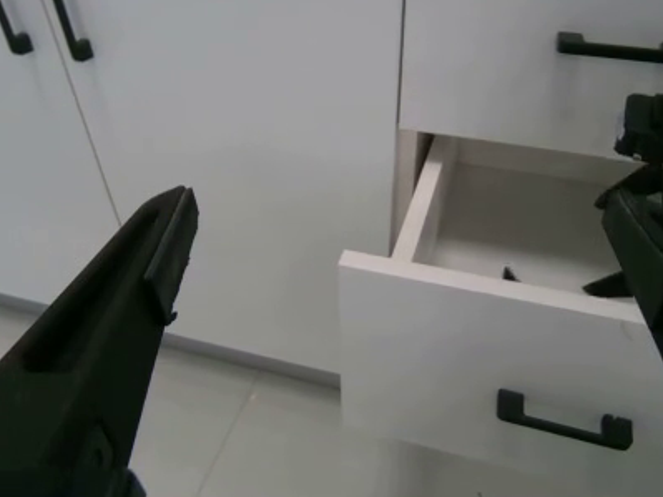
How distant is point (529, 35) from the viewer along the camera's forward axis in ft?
1.488

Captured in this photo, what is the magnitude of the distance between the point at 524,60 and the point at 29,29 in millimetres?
521

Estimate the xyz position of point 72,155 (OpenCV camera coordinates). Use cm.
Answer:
(-31.9, -11.4, 69.5)

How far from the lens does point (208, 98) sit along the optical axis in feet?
1.928

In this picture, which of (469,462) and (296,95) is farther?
(469,462)

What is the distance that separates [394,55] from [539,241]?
26.5 centimetres

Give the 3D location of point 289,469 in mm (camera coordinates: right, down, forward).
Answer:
(-58, 314, 780)

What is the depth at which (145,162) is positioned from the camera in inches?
26.16

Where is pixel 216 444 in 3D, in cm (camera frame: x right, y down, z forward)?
(-16.7, 28.8, 81.2)

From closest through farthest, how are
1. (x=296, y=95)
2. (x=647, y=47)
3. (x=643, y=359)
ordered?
1. (x=643, y=359)
2. (x=647, y=47)
3. (x=296, y=95)

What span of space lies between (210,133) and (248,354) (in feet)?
1.274

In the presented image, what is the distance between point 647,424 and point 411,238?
0.226 m

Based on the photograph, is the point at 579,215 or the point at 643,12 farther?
the point at 579,215

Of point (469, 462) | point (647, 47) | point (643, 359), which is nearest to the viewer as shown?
point (643, 359)

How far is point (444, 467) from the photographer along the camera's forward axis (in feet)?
2.508

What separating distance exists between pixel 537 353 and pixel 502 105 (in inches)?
9.37

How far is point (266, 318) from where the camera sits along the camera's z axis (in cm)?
75.9

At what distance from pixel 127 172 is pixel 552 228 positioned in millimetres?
512

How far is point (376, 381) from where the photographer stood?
44.7cm

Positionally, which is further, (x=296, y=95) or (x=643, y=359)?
(x=296, y=95)

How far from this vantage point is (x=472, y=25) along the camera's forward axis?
0.463 m

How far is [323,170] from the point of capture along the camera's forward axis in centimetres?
59.4

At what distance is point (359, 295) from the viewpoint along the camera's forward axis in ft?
1.296
